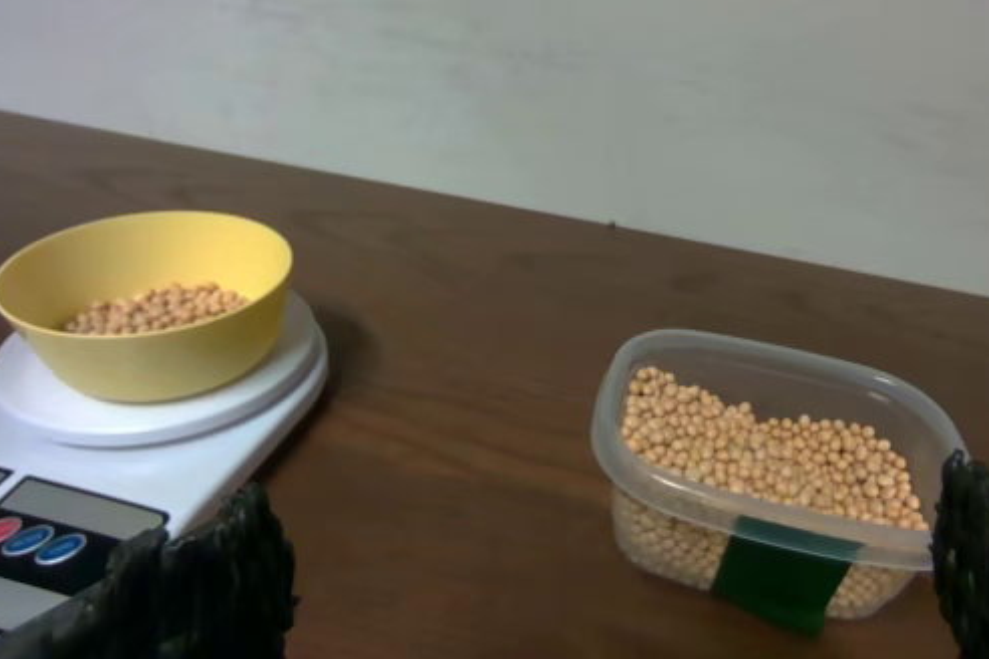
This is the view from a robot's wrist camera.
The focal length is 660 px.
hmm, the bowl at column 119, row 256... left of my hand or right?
left
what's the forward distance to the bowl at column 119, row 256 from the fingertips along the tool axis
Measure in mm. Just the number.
243
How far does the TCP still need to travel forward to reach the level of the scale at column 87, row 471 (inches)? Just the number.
5.8
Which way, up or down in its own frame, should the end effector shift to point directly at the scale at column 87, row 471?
down
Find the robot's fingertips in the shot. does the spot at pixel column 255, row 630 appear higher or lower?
lower
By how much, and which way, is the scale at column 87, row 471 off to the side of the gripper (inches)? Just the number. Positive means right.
-8.4
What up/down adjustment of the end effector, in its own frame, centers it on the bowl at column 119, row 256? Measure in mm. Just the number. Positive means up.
-43
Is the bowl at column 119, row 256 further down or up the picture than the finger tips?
up
